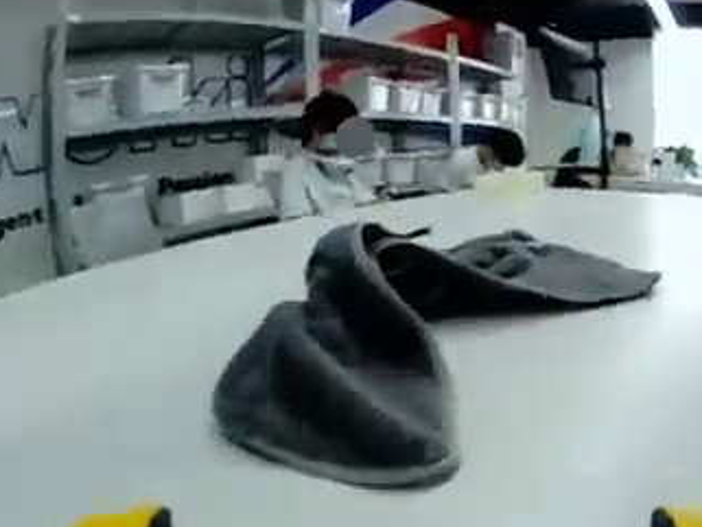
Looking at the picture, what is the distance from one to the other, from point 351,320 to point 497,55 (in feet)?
19.171

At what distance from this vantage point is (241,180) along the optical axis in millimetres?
2837

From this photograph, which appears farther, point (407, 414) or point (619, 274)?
point (619, 274)

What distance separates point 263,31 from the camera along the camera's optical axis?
277.3 cm

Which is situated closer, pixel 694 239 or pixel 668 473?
pixel 668 473

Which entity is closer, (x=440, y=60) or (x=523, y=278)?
(x=523, y=278)

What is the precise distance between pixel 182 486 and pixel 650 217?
1.132m

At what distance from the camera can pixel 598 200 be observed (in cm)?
136.3

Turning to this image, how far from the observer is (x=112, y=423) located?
0.296m

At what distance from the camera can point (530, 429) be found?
0.235m

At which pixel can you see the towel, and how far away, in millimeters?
(366, 359), 313 millimeters

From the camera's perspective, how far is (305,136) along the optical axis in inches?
85.25

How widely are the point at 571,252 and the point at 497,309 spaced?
22.1cm

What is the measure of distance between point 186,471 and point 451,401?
16.4cm

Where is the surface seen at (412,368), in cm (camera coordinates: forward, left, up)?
(29.0, -3.9, -6.7)

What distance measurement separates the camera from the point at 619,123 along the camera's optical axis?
5.302 meters

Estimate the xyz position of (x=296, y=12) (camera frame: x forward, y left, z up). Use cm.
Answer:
(304.9, 47.3, 185.4)

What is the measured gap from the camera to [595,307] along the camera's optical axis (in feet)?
1.350
